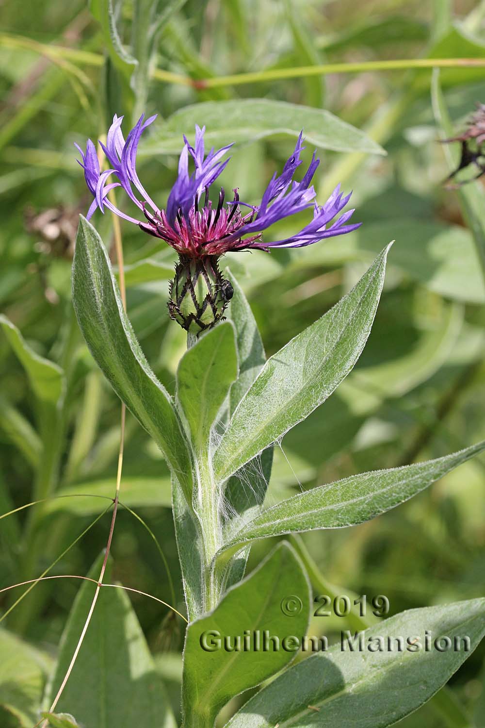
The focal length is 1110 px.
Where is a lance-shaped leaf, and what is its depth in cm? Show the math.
Position in the image: (123, 352)
Edges: (81, 216), (190, 500)
Span in pixels = √((190 - 81)² + (500 - 216)²) = 304 px
Physical span ≈ 6.2 cm
Distance = focal length · physical span / span in pixels = 1110 · 6.2 / 304 = 22.6 cm
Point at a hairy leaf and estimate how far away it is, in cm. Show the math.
Position in the image: (301, 375)
Edges: (216, 475), (386, 248)
Span in pixels = √((386 - 216)² + (475 - 248)²) = 284 px
Physical span ≈ 6.0 cm
Distance = focal length · physical span / span in pixels = 1110 · 6.0 / 284 = 23.5 cm
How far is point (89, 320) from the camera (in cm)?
22.7
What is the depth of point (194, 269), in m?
0.233
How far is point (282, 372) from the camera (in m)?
0.242
